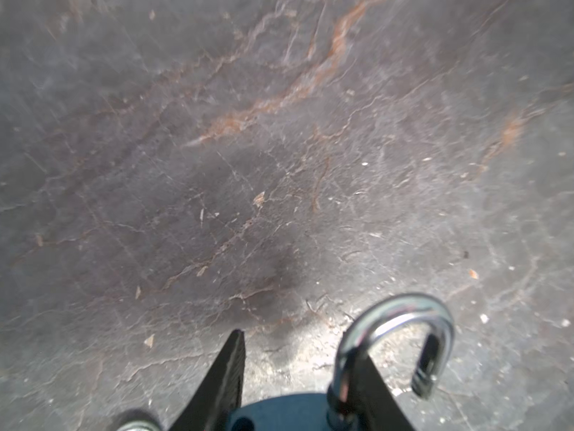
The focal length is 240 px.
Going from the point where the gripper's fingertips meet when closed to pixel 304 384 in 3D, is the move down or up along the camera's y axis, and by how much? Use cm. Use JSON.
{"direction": "down", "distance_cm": 3.8}

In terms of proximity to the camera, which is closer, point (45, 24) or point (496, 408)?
point (45, 24)

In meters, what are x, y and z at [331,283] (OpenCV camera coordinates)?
(0.025, 0.035, 0.133)

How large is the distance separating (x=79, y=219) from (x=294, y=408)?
0.427ft

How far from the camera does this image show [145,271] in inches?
4.98

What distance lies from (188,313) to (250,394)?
0.053 metres

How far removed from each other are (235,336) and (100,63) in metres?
0.142

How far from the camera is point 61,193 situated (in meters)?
0.123

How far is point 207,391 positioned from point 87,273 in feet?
0.323

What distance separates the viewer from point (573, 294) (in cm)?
14.4

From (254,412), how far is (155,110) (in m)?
0.131

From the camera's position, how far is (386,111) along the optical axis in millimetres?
134

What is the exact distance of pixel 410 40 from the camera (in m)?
0.134

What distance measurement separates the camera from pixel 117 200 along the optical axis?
125 mm

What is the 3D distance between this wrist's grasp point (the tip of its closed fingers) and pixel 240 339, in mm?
40

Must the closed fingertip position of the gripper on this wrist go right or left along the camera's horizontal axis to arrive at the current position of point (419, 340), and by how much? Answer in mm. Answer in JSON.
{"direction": "right", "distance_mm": 75}

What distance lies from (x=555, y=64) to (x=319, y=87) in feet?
0.481

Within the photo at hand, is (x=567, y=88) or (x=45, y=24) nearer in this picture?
(x=45, y=24)

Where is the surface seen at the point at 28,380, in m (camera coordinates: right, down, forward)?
(-0.128, 0.076, 0.124)

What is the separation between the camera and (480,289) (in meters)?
0.140

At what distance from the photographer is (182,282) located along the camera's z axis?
5.04 inches

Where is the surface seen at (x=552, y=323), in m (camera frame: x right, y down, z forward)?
(0.159, 0.060, 0.144)

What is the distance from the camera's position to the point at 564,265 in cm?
14.4

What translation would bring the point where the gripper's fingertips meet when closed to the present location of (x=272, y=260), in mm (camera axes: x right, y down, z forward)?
(-8, -25, 35)
